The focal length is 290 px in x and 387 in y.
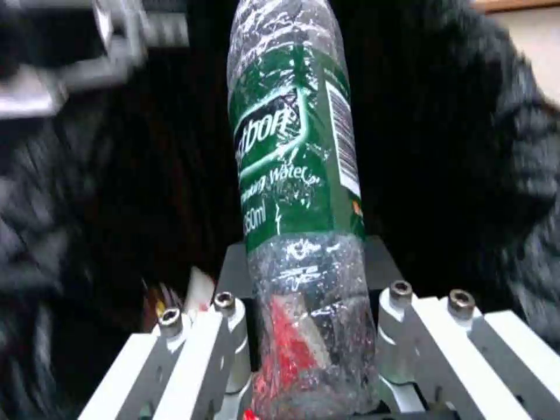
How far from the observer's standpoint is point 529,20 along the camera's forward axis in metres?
0.537
